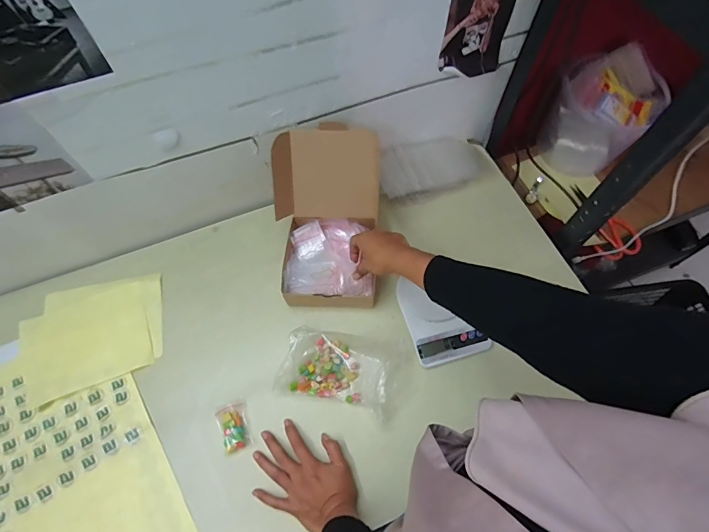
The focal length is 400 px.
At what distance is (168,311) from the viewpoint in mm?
731

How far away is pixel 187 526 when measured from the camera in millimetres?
582

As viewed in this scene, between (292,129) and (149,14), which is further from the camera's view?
(292,129)

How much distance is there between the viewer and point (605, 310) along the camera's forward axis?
1.237 feet

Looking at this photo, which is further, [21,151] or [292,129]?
[292,129]

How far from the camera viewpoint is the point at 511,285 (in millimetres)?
461

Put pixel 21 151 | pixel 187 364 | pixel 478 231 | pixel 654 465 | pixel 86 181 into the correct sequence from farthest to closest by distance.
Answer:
pixel 478 231
pixel 187 364
pixel 86 181
pixel 21 151
pixel 654 465

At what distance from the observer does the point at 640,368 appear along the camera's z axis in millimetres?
337

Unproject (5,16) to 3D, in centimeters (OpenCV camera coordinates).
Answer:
(-35.6, -25.5, 40.6)

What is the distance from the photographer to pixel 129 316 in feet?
2.339

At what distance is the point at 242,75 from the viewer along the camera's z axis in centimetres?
55.9

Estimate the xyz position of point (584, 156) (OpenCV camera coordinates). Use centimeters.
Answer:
(51.1, -24.3, 88.1)

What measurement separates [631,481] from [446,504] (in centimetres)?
13.7

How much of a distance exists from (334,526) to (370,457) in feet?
0.403

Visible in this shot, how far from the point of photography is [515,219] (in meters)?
0.782

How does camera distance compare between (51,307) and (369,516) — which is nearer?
(369,516)

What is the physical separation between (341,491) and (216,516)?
0.641ft

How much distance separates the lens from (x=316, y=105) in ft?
2.152

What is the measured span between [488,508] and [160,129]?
2.001 feet

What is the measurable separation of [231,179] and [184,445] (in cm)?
46.5

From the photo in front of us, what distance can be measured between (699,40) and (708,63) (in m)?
0.027

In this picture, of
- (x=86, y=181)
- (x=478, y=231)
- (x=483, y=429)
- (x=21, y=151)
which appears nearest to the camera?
(x=483, y=429)

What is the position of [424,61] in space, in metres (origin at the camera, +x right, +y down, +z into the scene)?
(0.114, -0.335, 0.651)
